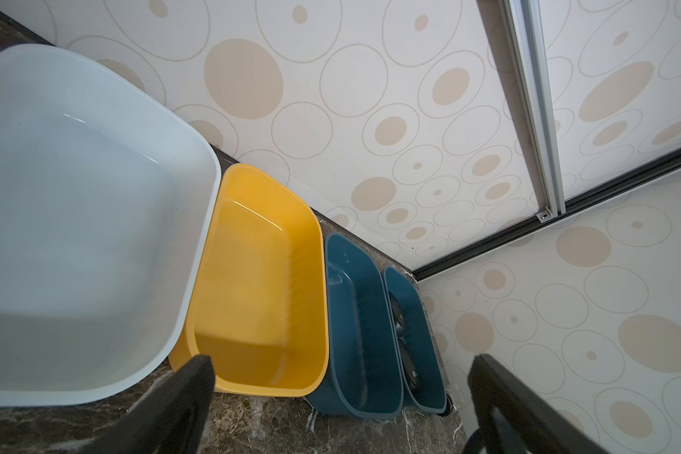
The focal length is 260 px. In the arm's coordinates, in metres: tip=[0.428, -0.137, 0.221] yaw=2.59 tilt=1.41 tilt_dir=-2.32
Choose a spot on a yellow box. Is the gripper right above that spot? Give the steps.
Yellow box: at (256, 317)
Where the gripper would land: (116, 448)
Gap right in the image ≈ 0.080 m
Gap up in the image ≈ 0.127 m
Image right, in the arm's axes = (cos(yaw), sin(yaw)) = (cos(2.59), sin(2.59)) = (-0.852, 0.524)
Image up, in the arm's axes = (-sin(yaw), cos(yaw)) = (-0.524, -0.852)
Move = gap right · image right + gap up · image up = 0.080 · (-0.852, 0.524) + 0.127 · (-0.524, -0.852) = (-0.135, -0.066) m
Target = tip + move = (0.428, -0.137) + (-0.135, -0.066) = (0.293, -0.203) m
Length of the move = √((-0.135)² + (-0.066)²) = 0.150 m
Lined up (within 0.02 m)? 0.150 ≥ 0.02, so no
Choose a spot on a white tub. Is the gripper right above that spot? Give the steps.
White tub: at (97, 176)
Where the gripper would land: (116, 448)
Gap right in the image ≈ -0.125 m
Gap up in the image ≈ 0.176 m
Image right, in the arm's axes = (cos(yaw), sin(yaw)) = (cos(2.59), sin(2.59)) = (-0.852, 0.524)
Image up, in the arm's axes = (-sin(yaw), cos(yaw)) = (-0.524, -0.852)
Move = gap right · image right + gap up · image up = -0.125 · (-0.852, 0.524) + 0.176 · (-0.524, -0.852) = (0.014, -0.215) m
Target = tip + move = (0.428, -0.137) + (0.014, -0.215) = (0.442, -0.352) m
Length of the move = √(0.014² + (-0.215)²) = 0.215 m
Lined up (within 0.02 m)? 0.215 ≥ 0.02, so no
